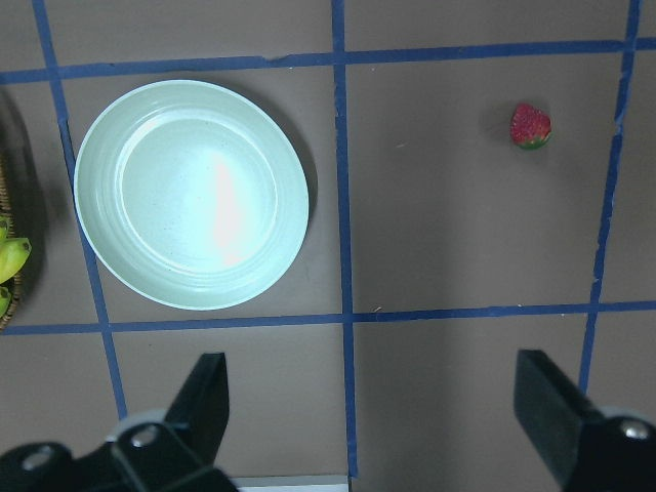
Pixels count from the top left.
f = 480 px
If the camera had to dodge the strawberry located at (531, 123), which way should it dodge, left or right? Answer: left
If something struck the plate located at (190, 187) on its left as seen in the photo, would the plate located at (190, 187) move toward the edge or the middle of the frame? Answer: the middle
